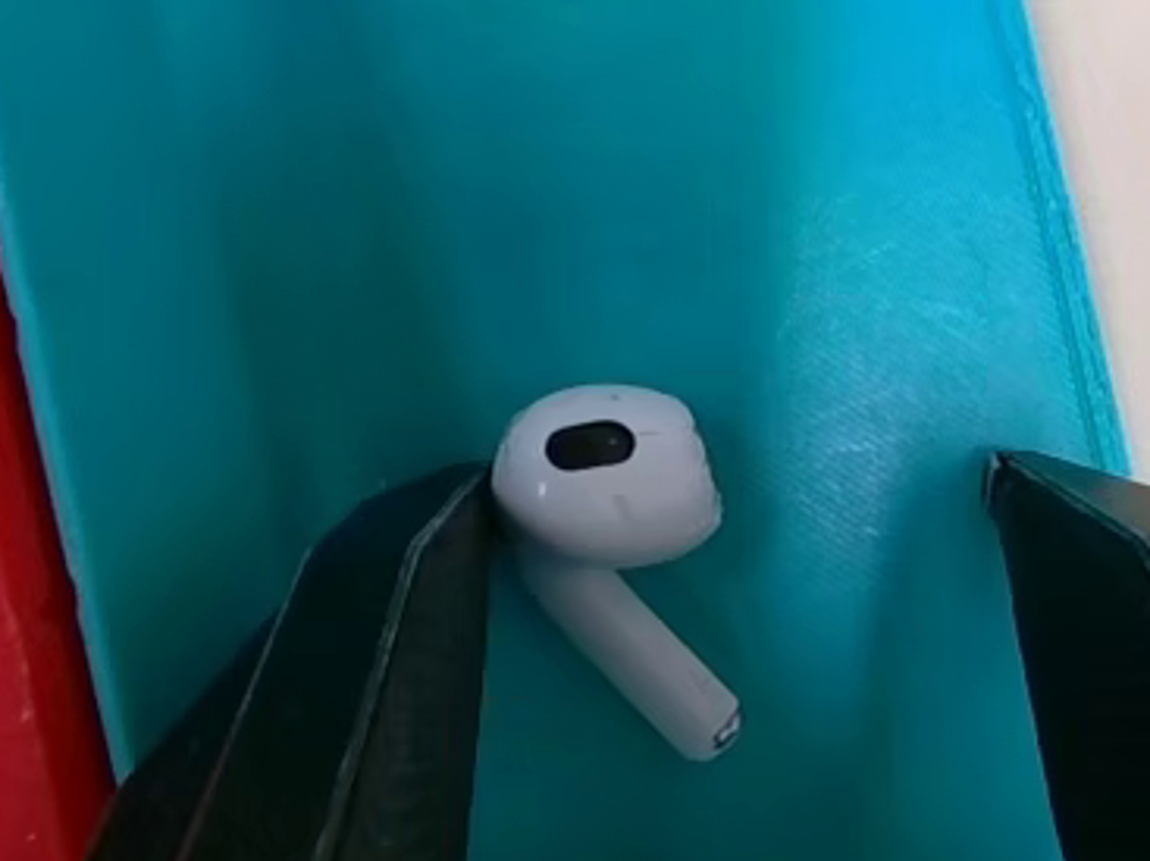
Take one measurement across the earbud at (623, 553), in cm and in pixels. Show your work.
True size: about 3.1 cm
Endpoints: (575, 390), (683, 756)
Apparent size = sqrt((683 - 575)^2 + (756 - 390)^2) = 382 px
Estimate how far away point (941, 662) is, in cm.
10.7
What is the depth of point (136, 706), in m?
0.08
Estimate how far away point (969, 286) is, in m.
0.11
